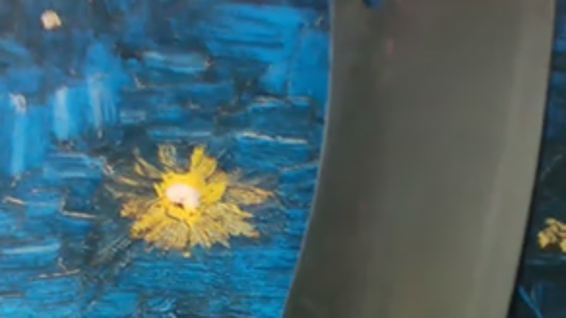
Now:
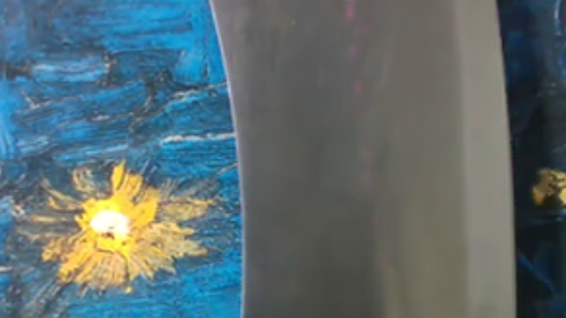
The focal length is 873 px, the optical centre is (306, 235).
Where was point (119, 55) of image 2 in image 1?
[218, 58]
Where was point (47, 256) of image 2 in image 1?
[125, 213]
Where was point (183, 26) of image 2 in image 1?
[275, 44]
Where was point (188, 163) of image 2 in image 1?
[258, 158]
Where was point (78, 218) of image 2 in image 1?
[157, 185]
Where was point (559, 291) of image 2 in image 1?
out of view
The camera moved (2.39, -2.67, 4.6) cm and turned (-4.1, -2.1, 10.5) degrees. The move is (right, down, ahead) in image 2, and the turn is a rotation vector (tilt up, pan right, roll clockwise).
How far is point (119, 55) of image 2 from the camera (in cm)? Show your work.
Match in image 1: (218, 58)
Lens distortion: small
Corrected for the turn = (218, 58) rotated by (4.1, 2.1, -10.5) degrees = (212, 9)
Parallax in x = 212 − 119 = 93 px
Pixels from centre = 212 − 306 = -94 px
Depth = (focal length × move right − pixels from centre × move ahead) ÷ parallax = (873 × 2.39 − (-94) × 4.6) ÷ 93 = (2086.47 − (-432.4)) ÷ 93 = 2518.87 ÷ 93 = 27.1 cm
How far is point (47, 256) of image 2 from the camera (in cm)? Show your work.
Match in image 1: (125, 213)
Lens distortion: small
Corrected for the turn = (125, 213) rotated by (4.1, 2.1, -10.5) degrees = (151, 181)
Parallax in x = 151 − 47 = 104 px
Pixels from centre = 151 − 306 = -155 px
Depth = (focal length × move right − pixels from centre × move ahead) ÷ parallax = (873 × 2.39 − (-155) × 4.6) ÷ 104 = (2086.47 − (-713)) ÷ 104 = 2799.47 ÷ 104 = 26.9 cm
